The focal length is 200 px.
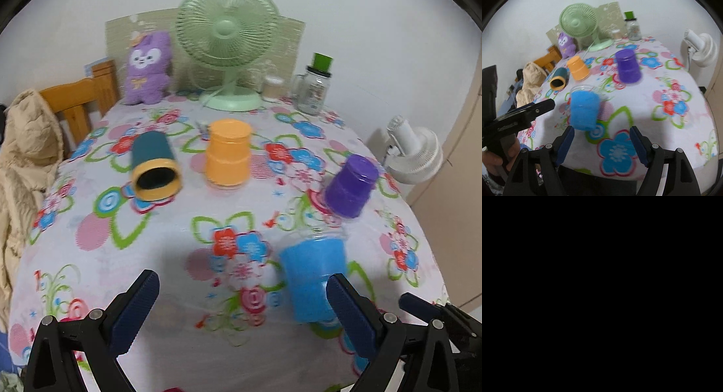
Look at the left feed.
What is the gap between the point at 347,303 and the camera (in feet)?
0.26

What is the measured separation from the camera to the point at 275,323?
0.17 metres

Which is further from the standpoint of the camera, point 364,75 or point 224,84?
point 364,75

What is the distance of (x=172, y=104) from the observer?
0.48 meters

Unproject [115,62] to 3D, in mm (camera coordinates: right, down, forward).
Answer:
(-387, -427, 436)

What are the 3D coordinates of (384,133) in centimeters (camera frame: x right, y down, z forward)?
(67.0, -30.9, 74.1)

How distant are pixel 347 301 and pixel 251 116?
0.45m

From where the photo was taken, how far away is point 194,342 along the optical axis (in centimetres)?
14.6

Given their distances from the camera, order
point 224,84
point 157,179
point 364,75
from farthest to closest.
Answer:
point 364,75, point 224,84, point 157,179

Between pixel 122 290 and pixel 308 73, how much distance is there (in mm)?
608

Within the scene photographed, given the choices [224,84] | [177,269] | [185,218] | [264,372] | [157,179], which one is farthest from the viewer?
[224,84]

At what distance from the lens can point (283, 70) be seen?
1.800 ft

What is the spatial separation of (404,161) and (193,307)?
0.86 m

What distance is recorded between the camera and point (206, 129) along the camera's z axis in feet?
1.28

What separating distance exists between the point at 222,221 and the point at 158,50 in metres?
0.49

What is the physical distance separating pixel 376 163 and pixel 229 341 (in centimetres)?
48.0

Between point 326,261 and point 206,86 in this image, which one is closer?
point 326,261

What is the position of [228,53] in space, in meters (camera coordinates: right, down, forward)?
(-0.024, -0.296, 0.343)

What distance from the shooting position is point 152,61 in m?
0.41

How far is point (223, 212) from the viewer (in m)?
0.25

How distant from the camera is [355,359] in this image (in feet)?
0.44

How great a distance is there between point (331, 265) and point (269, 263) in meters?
0.08

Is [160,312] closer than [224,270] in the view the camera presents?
Yes
